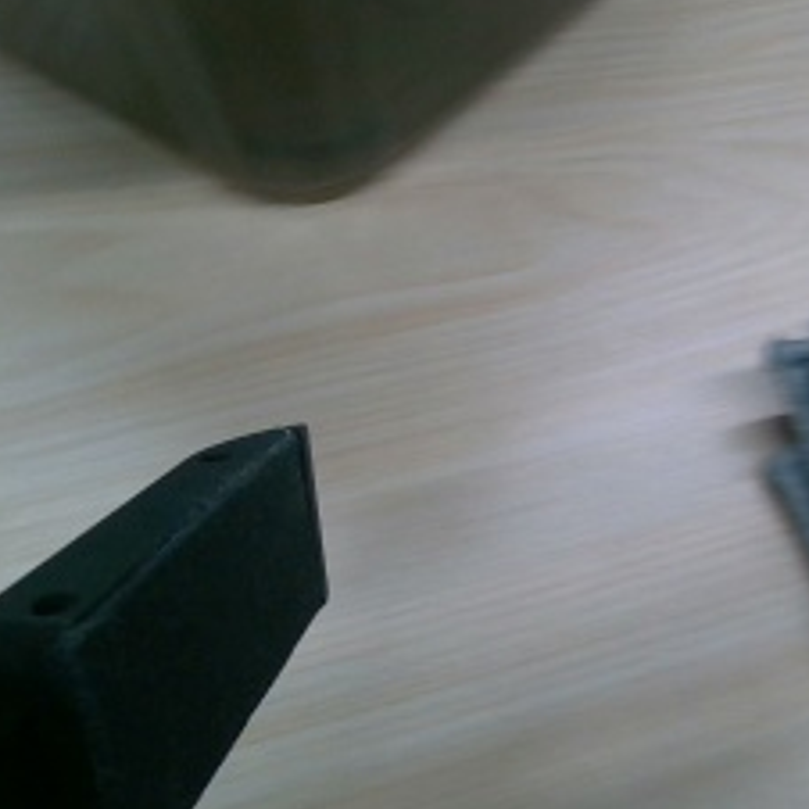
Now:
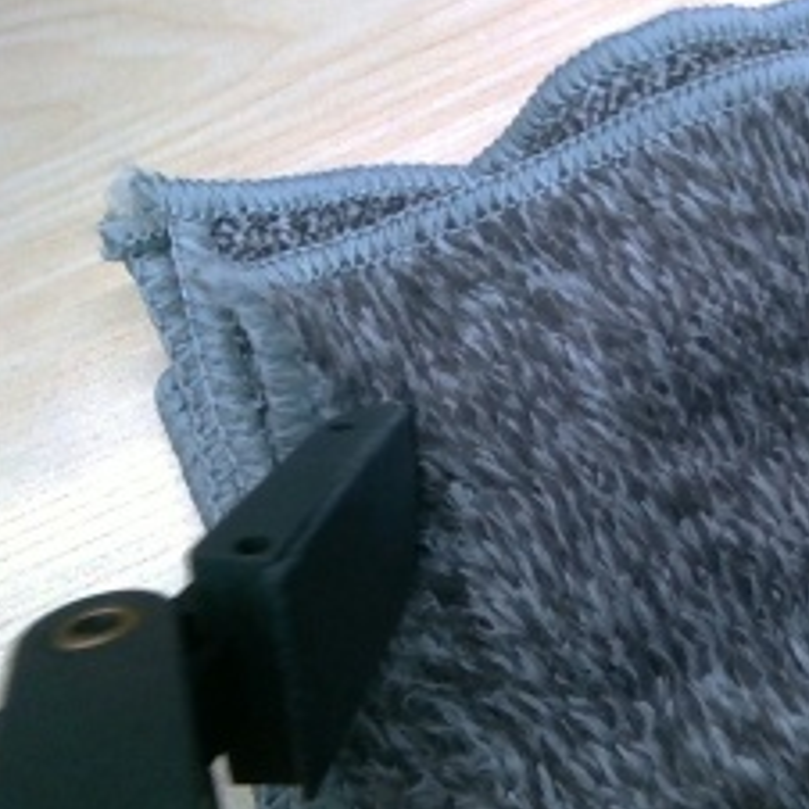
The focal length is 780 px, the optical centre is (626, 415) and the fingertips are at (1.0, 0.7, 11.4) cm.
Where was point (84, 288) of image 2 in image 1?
[689, 369]
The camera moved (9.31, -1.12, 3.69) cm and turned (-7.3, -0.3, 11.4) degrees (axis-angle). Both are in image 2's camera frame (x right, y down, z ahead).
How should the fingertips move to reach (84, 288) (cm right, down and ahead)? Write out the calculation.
Match in image 1: (689, 369)
Lens distortion: small
Without the rotation = (689, 369) rotated by (7.3, 0.3, -11.4) degrees = (674, 256)
Shift in x = 674 - 84 = 590 px
Pixels from centre = 674 - 626 = 48 px
Depth = (focal length * move right - pixels from centre * move ahead) / shift = (780 * 9.31 - 48 * 3.69) / 590 = (7261.8 - 177.12) / 590 = 7084.68 / 590 = 12.0 cm
Right of the camera = (x - centre x) * depth / focal length = (84 - 626) * 12.0 / 780 = -8.3 cm
Down from the camera = (y - centre y) * depth / focal length = (288 - 415) * 12.0 / 780 = -2.0 cm
Offset = (right, down, depth) - fingertips = (-8.3, -2.0, 12.0) - (1.0, 0.7, 11.4) = (-9.3, -2.7, 0.6) cm
Between the fingers? no
